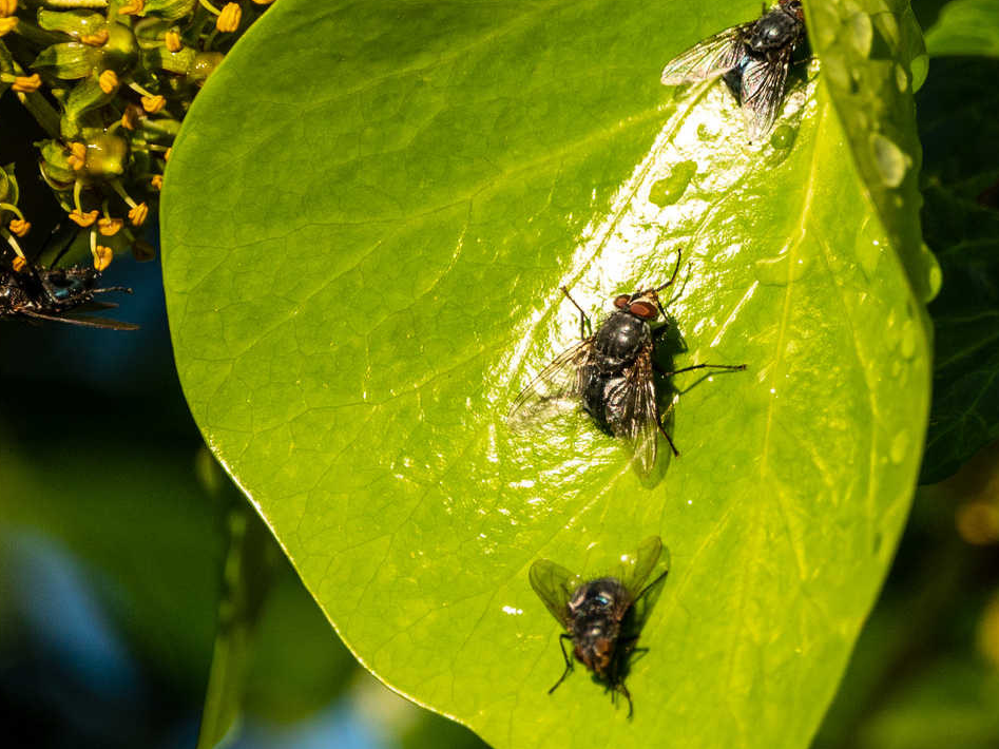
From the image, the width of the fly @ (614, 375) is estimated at ten millimetres.
